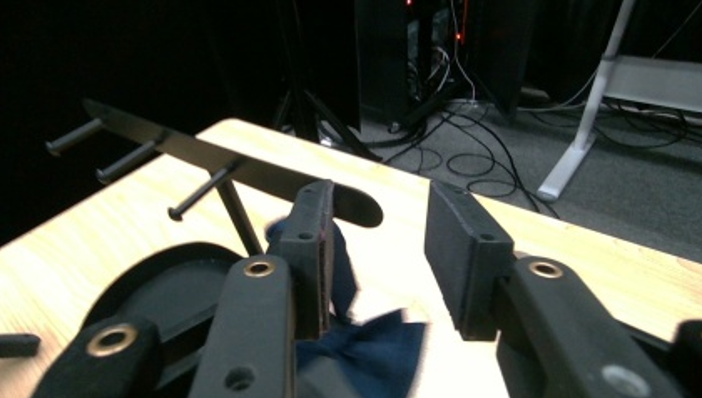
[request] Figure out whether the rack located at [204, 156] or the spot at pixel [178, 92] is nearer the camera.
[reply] the rack located at [204, 156]
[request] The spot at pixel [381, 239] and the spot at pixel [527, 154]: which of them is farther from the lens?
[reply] the spot at pixel [527, 154]
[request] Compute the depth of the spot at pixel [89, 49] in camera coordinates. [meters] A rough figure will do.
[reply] roughly 0.95 metres
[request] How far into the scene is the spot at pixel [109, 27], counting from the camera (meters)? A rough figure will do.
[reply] roughly 0.98 metres
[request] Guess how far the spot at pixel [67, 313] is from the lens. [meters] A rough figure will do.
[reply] roughly 0.37 metres
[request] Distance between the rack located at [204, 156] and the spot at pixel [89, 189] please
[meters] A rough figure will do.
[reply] roughly 1.08 metres
